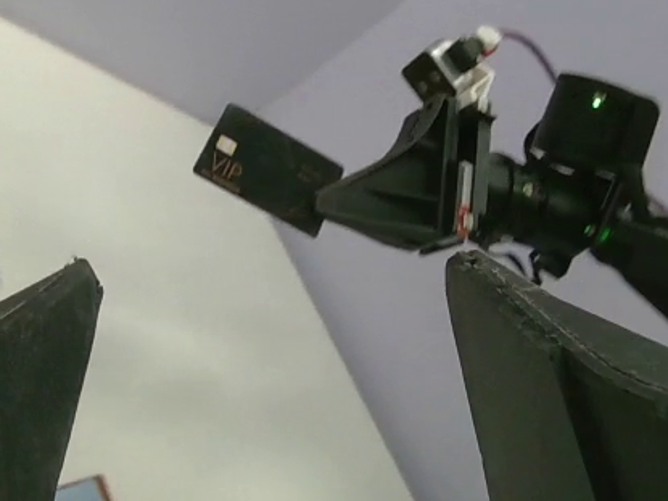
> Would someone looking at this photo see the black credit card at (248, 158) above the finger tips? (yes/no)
yes
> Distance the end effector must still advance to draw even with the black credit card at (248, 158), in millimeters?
173 millimeters
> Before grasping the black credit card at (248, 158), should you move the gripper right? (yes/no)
no
